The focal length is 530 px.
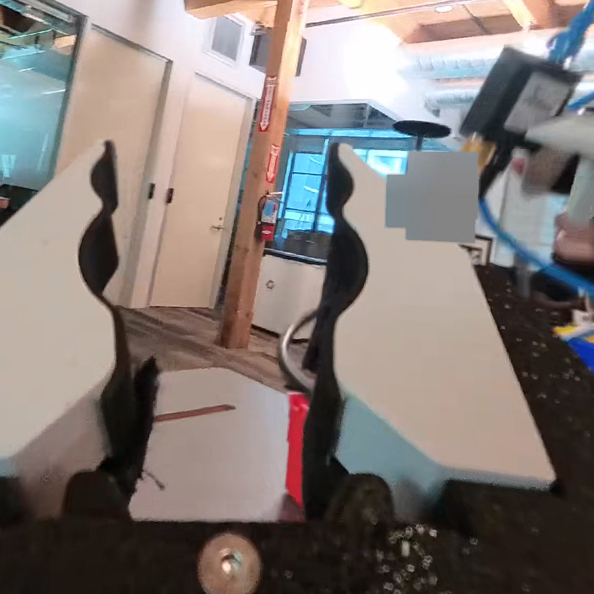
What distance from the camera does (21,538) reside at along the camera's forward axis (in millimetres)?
54

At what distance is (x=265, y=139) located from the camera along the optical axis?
4.02m

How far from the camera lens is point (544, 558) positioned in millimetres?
64

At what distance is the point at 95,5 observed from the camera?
384.5 centimetres
